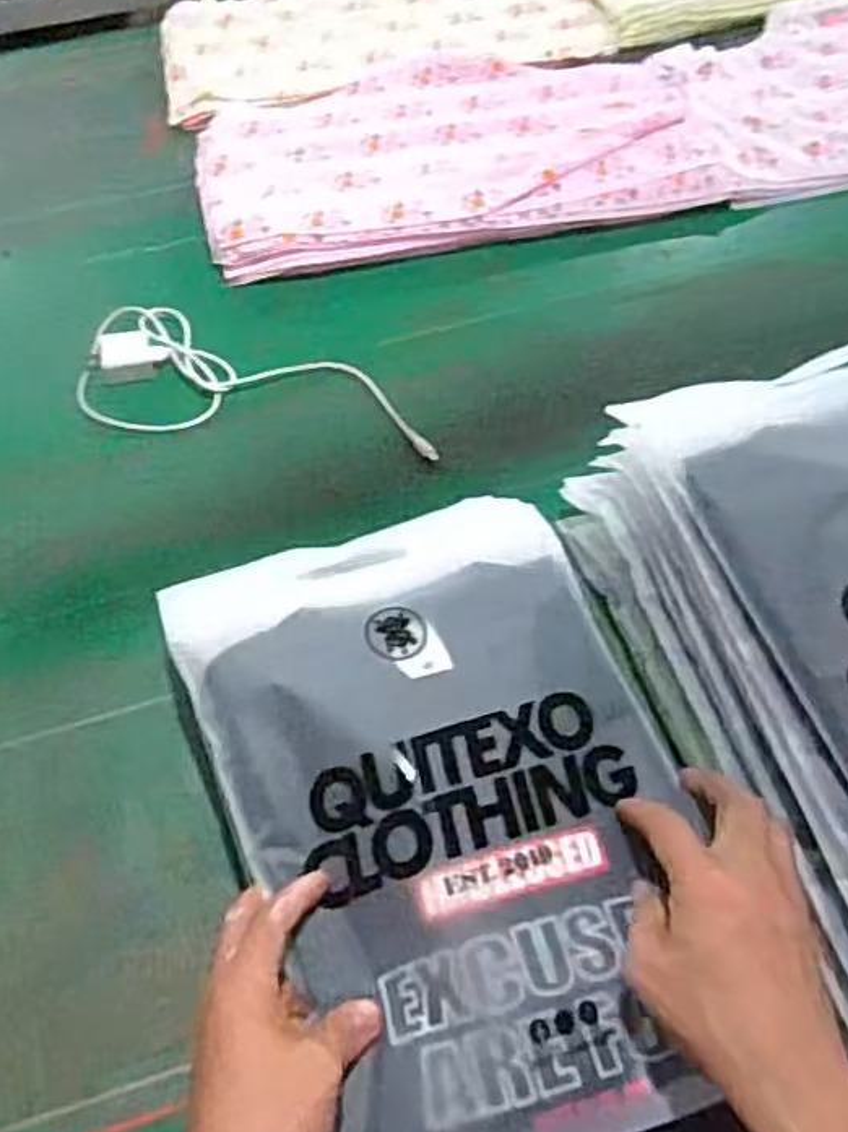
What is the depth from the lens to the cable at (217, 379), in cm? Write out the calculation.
Opposite edges: (76, 406), (432, 442)
Physical size across the view ≈ 28.9 cm
Size in the image = √((432 - 76)² + (442 - 406)²) = 358 px
Focal length ≈ 960 px
Depth = focal length × physical size / size in the image = 960 × 28.9 / 358 = 77.5 cm
